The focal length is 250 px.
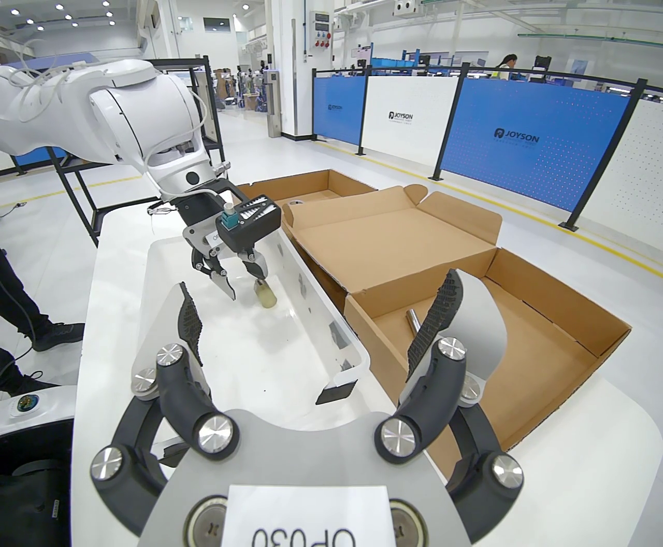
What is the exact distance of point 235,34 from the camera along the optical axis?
463.3cm

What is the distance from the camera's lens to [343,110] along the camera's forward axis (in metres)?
3.720

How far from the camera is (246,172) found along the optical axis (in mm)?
2979

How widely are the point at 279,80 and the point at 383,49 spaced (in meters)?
2.053

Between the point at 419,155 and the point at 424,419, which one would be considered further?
the point at 419,155

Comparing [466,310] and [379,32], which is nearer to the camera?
[466,310]

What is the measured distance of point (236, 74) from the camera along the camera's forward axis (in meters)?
4.914

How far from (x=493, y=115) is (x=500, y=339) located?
3.311 metres

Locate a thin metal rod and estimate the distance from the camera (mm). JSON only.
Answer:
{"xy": [415, 317], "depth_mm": 370}

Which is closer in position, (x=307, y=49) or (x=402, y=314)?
(x=402, y=314)

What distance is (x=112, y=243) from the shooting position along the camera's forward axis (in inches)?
21.44

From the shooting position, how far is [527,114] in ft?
7.192

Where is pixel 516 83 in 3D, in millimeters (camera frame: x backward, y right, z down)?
(-2169, 1872, -1748)

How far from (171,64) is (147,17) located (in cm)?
559.3

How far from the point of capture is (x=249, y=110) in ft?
17.051

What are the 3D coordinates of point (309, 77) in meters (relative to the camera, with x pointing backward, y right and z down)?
(-3.969, -0.187, -3.103)

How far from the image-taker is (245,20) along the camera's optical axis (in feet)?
14.952

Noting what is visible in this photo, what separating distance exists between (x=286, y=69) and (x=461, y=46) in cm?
275.0
